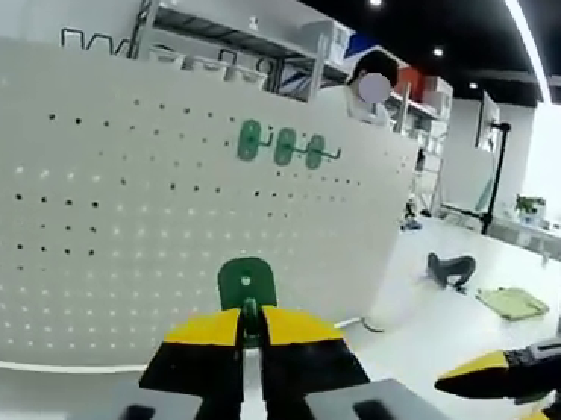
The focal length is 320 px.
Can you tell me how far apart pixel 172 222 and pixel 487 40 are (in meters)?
4.620

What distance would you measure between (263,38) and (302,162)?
229.1 cm

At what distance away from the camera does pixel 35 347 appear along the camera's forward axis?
0.268 meters

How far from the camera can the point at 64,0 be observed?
167.2 centimetres

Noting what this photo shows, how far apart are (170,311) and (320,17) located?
372.9 centimetres

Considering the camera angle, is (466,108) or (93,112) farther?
(466,108)

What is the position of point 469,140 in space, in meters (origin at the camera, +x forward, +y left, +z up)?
(4.659, -3.226, 1.029)

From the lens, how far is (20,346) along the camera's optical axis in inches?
10.07

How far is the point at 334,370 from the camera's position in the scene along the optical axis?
6.9 centimetres

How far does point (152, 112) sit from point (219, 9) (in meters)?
2.849

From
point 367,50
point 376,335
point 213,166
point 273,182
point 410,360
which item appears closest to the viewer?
point 213,166

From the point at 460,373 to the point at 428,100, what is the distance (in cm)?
518.1

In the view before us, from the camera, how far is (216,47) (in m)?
2.596

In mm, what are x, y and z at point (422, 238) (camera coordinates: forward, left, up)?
(1395, -661, -152)

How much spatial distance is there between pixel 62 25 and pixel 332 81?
2655mm

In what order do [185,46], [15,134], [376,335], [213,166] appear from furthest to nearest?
[185,46] → [376,335] → [213,166] → [15,134]

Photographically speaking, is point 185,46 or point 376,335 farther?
point 185,46

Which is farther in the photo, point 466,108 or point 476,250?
point 466,108

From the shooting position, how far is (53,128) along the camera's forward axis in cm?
22.3

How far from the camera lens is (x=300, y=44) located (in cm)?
295.6

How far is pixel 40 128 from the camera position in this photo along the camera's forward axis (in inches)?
8.48

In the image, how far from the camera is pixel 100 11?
1890 mm

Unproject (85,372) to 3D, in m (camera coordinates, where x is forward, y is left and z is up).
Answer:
(0.313, 0.233, -0.218)
